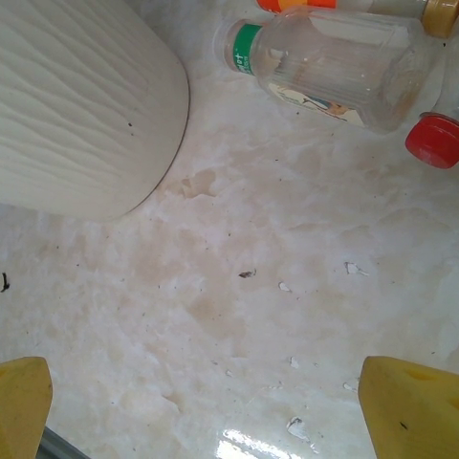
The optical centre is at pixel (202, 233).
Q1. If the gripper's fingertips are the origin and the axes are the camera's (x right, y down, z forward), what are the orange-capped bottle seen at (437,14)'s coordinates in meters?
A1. (0.139, -0.166, 0.129)

